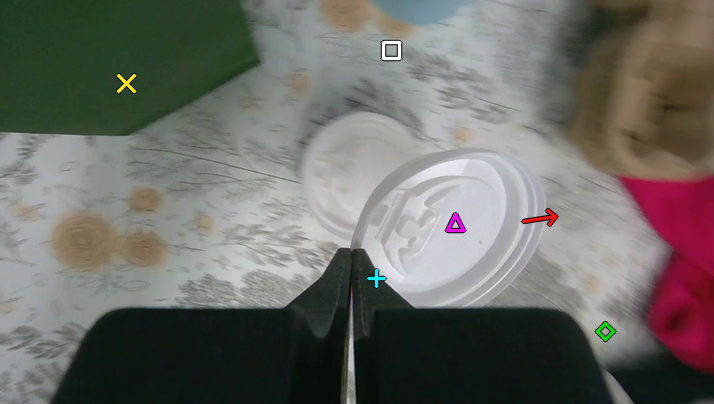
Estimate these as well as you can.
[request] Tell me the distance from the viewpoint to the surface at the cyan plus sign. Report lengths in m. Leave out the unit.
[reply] 0.108
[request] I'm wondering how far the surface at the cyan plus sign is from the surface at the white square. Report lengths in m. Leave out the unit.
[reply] 0.225
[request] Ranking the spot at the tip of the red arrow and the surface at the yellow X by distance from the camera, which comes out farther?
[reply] spot at the tip of the red arrow
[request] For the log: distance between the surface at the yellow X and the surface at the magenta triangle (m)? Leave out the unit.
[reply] 0.157
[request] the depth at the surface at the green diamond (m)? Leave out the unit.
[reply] 0.367
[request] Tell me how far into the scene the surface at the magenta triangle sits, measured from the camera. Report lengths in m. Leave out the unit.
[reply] 0.148
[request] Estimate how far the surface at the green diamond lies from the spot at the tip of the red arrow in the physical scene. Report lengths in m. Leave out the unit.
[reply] 0.143
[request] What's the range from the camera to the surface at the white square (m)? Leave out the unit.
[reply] 0.281
